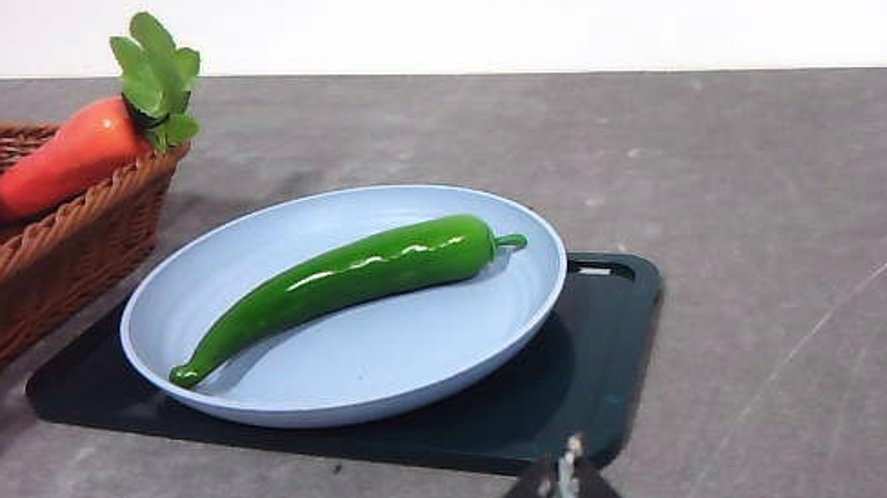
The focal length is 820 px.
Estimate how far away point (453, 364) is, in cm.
35.8
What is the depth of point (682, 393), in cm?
34.3
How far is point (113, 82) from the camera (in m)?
0.791
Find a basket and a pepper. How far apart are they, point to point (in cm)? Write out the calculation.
Basket: pixel (29, 275), depth ~ 37.0 cm
Pepper: pixel (442, 249), depth ~ 39.8 cm
Gap across the image ~ 18.1 cm
Depth gap = 39.8 - 37.0 = 2.8 cm
Total distance = sqrt(gap across the image**2 + depth gap**2) = sqrt(18.1**2 + 2.8**2) = 18.3 cm
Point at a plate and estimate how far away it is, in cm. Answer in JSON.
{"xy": [377, 358], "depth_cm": 36.7}
